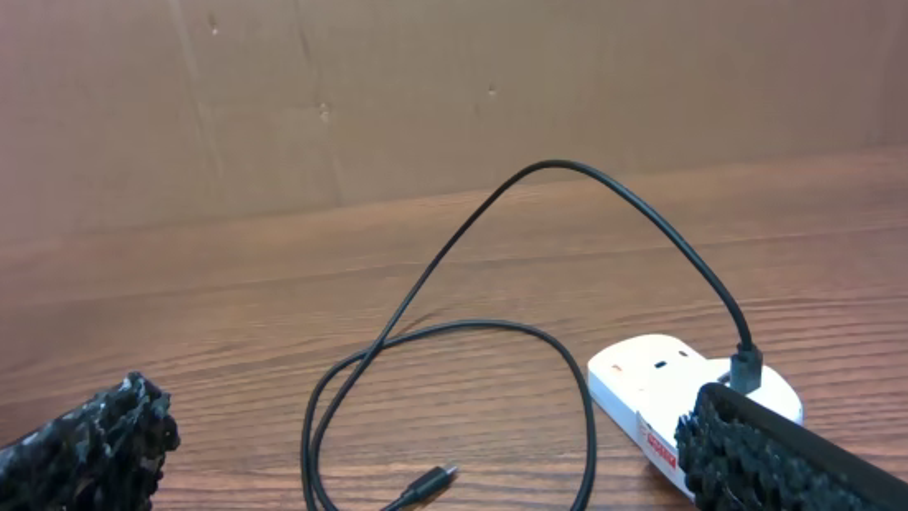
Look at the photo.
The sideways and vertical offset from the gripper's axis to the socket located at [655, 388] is 4.8 inches to the right and 5.4 inches down.
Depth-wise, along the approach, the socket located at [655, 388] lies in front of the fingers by 6.1 inches.
